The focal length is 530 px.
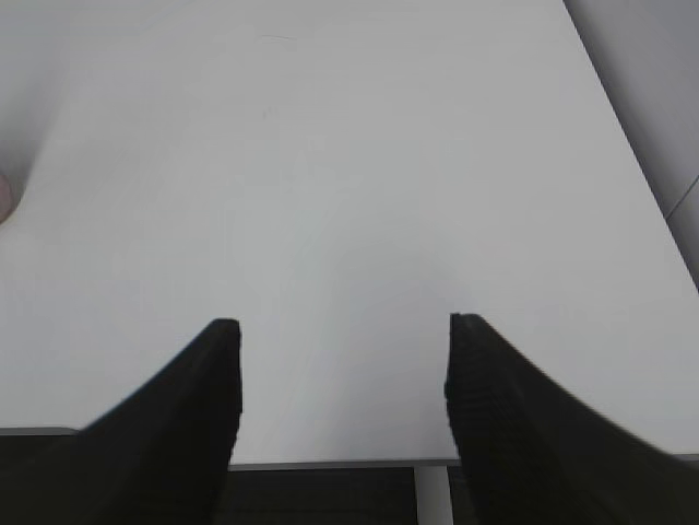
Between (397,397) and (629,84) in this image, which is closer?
(397,397)

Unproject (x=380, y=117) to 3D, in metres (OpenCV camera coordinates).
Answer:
(0.026, -0.115, 0.492)

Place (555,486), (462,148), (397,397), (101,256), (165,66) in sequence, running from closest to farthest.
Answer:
(555,486) → (397,397) → (101,256) → (462,148) → (165,66)

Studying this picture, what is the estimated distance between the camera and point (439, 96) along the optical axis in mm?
509

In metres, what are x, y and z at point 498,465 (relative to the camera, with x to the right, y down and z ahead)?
(0.024, 0.037, 0.089)

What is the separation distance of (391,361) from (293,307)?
0.08 meters

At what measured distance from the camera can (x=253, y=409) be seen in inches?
13.09

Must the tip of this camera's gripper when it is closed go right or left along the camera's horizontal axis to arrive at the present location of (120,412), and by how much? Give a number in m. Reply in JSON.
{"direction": "left", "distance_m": 0.033}

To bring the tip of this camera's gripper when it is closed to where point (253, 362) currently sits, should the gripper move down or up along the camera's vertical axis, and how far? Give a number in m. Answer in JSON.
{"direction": "down", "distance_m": 0.053}

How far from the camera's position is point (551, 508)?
0.07 metres

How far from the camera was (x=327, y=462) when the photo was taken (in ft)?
1.03

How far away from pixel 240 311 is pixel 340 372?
0.08 m

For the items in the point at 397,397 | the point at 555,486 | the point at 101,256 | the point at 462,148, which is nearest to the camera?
the point at 555,486

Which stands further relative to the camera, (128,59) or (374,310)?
(128,59)

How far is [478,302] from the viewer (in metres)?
0.38

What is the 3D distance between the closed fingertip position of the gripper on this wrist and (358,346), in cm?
24.0

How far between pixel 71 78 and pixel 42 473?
54.9cm

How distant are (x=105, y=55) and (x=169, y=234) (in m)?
0.25

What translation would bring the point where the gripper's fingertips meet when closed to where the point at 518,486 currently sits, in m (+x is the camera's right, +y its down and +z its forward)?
(0.025, 0.010, -0.042)

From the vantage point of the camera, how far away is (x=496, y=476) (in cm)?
9.0

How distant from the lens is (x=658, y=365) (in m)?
0.35

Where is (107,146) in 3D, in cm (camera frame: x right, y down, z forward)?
(-21.4, -8.4, 47.1)

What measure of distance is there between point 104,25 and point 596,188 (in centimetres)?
51.9

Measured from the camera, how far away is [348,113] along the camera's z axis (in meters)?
0.49

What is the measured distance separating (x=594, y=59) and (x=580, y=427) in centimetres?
58.3

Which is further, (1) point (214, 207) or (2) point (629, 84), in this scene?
(2) point (629, 84)

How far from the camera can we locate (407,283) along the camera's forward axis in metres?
0.39
